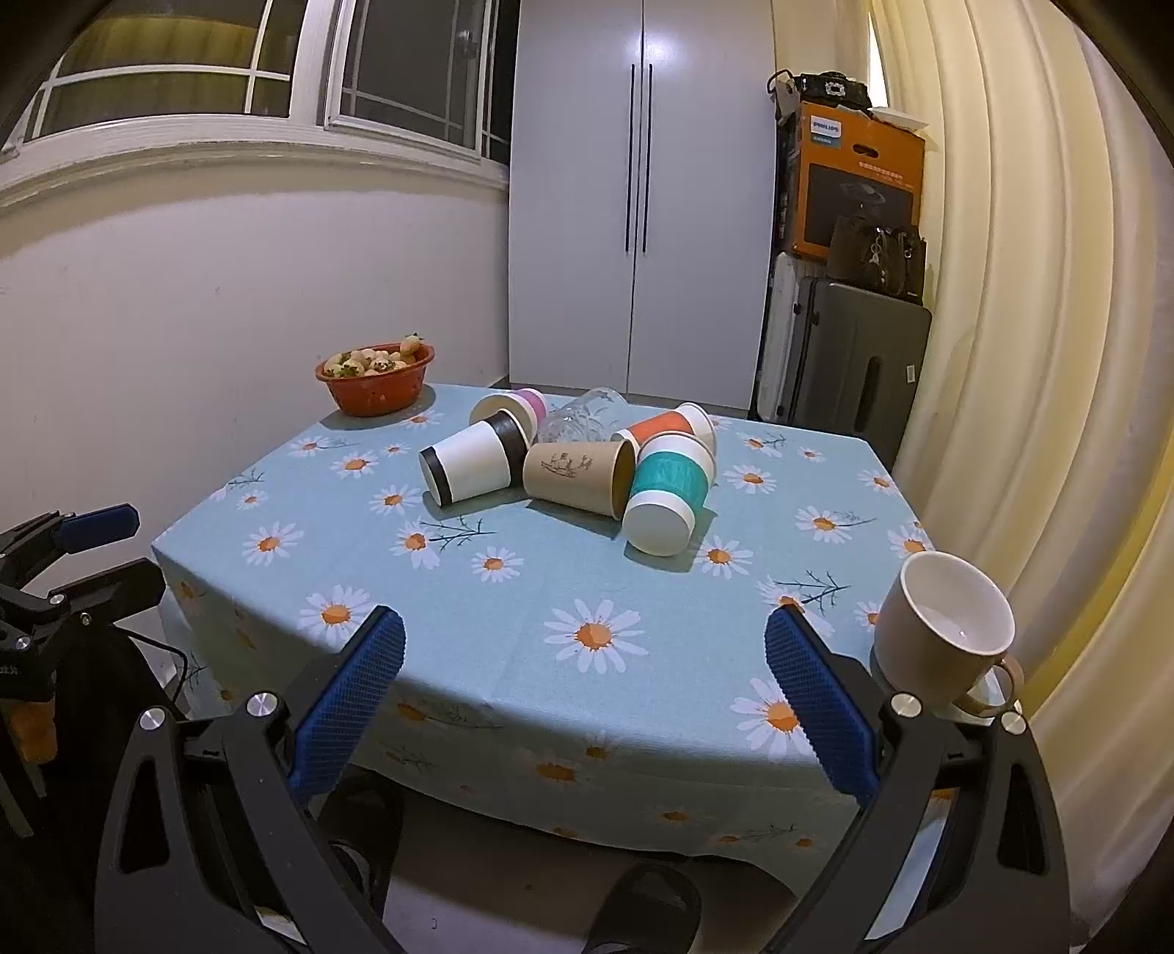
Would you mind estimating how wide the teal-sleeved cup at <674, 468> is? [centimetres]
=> About 5.9cm, judging by the image.
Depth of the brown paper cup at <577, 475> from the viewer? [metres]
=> Depth: 0.377m.
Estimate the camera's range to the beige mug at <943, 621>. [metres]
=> Its depth is about 0.249m.
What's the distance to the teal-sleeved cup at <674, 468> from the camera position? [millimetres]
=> It's 356mm away.
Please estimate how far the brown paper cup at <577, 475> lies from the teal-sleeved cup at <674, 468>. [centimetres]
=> Close to 8.1cm.
